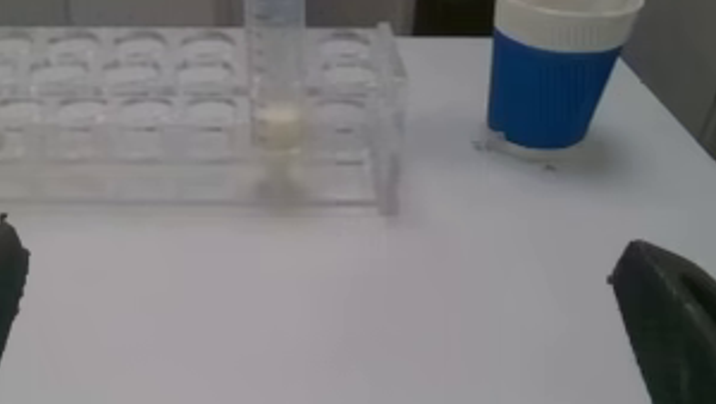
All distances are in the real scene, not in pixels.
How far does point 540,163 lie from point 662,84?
1316 millimetres

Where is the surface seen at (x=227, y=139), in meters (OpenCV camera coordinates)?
(-0.069, -0.032, 0.410)

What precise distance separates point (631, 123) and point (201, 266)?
0.993 feet

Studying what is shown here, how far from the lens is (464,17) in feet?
8.68

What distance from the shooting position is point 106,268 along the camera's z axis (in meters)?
0.36

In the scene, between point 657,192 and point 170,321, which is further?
point 657,192

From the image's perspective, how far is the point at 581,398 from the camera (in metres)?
0.32

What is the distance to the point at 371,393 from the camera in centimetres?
31.2

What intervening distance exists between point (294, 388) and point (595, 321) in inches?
5.61

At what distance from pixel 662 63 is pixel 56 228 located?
1499mm

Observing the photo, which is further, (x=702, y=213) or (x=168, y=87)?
(x=702, y=213)

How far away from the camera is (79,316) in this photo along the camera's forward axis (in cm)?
33.3

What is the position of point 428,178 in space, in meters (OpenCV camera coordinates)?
(0.038, -0.012, 0.454)

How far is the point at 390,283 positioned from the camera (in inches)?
14.63

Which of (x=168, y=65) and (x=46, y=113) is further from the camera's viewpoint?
(x=168, y=65)

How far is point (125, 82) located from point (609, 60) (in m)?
0.26

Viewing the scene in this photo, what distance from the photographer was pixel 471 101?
0.54m

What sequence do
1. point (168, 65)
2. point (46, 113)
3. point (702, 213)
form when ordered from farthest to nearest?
point (702, 213)
point (168, 65)
point (46, 113)

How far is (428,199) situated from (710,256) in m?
0.14

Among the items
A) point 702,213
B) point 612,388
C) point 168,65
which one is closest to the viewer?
point 612,388

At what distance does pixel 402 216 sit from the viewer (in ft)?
1.38

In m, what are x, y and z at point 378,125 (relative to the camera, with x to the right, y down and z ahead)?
(0.009, -0.038, 0.412)

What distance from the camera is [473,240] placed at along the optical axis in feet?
1.34
